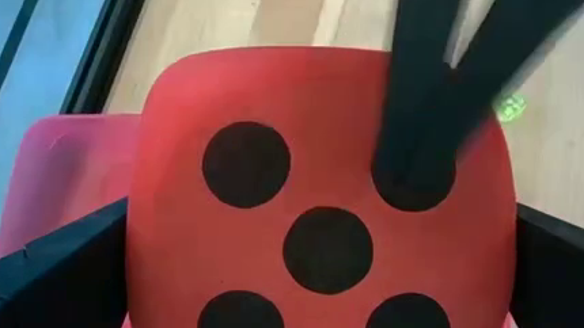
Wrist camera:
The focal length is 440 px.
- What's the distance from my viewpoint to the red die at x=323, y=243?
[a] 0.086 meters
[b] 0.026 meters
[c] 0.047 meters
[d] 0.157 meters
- a
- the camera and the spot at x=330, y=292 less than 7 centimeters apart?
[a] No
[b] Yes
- a
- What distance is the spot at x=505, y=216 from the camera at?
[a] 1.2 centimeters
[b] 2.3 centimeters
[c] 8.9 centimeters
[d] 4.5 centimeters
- c
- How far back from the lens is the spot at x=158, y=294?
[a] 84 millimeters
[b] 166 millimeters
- a
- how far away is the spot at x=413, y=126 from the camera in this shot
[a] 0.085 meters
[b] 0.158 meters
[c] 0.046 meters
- a
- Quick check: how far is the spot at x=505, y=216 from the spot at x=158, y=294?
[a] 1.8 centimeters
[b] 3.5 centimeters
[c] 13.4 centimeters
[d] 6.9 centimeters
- d
